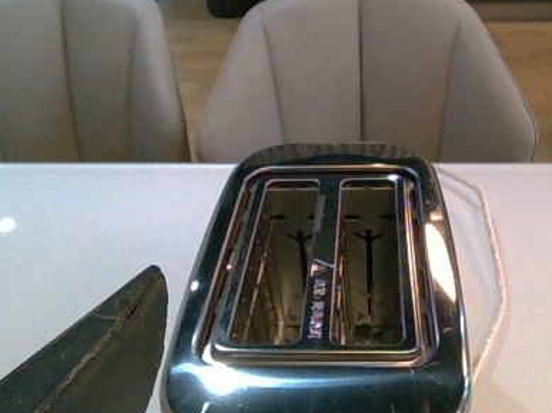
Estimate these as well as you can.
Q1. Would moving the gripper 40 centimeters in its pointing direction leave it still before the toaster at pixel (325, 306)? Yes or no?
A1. no

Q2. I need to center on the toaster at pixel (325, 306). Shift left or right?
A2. left

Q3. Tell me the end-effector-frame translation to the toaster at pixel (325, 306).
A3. left by 2.3 centimeters, then down by 15.0 centimeters, then forward by 14.9 centimeters

